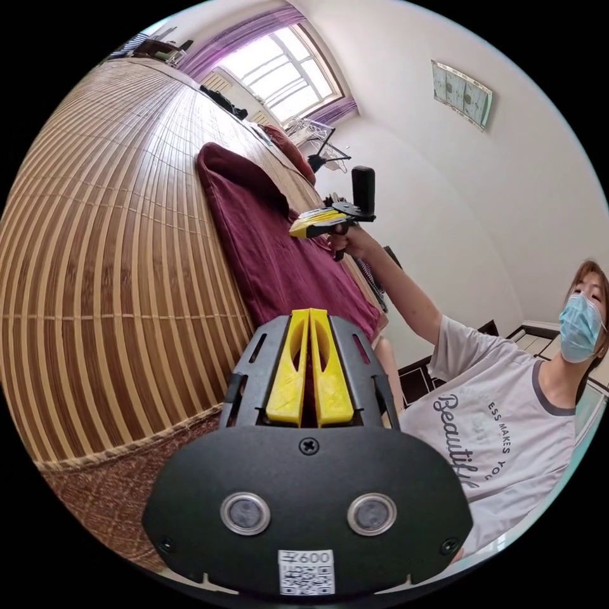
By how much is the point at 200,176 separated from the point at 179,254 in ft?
0.731

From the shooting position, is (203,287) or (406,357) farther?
(406,357)

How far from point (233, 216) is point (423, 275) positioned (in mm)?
4499

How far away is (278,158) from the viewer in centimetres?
119.6

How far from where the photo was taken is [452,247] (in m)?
3.284

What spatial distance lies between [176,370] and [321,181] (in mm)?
5735

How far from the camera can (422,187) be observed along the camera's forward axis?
11.018 feet

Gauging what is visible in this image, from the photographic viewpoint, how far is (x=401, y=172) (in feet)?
11.549

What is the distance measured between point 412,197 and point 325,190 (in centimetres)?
235.9

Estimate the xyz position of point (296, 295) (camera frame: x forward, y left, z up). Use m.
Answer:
(0.356, 0.023, 0.029)

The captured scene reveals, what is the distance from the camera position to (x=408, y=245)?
12.277 feet

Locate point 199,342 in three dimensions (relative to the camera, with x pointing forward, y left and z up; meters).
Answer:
(0.156, 0.107, -0.032)

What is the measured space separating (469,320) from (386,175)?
4.280 metres

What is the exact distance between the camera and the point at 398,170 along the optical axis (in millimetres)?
3544

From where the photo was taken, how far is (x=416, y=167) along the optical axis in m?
3.311

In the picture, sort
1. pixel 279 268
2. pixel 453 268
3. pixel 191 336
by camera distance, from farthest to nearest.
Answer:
pixel 453 268 > pixel 279 268 > pixel 191 336

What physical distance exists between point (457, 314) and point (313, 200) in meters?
4.230

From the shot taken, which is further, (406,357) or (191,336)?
(406,357)

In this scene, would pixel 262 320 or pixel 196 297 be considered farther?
pixel 262 320

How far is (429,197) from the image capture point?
3.321 metres

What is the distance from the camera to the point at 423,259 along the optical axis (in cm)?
363.8

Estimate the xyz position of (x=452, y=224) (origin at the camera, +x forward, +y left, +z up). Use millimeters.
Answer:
(3189, -3501, 2071)

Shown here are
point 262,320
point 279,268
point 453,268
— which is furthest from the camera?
point 453,268
